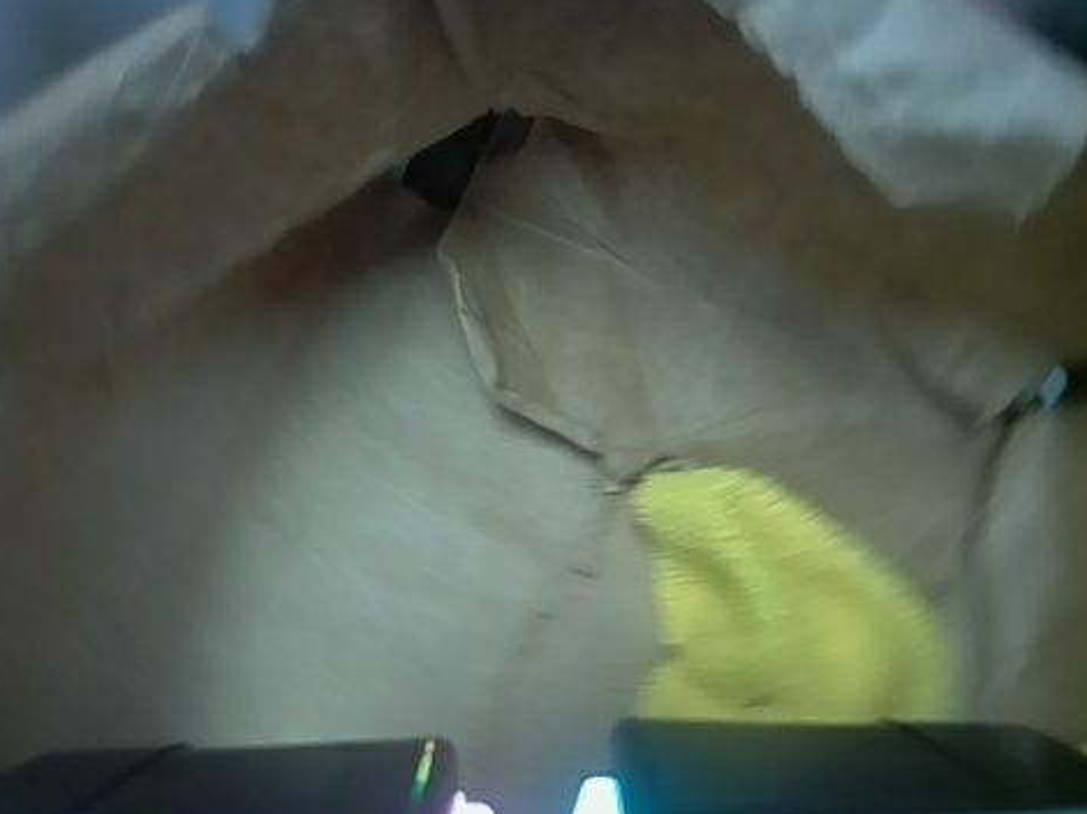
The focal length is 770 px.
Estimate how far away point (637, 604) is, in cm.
18.0
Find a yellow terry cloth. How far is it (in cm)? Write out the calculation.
Pixel: (785, 620)
Opposite edges: (655, 595), (919, 595)
Apparent span = 919 - 655 = 264 px
Physical span ≈ 5.6 cm
Depth = focal length · physical span / apparent span = 770 · 5.6 / 264 = 16.3 cm
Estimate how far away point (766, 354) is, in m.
0.20
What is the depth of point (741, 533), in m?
0.16
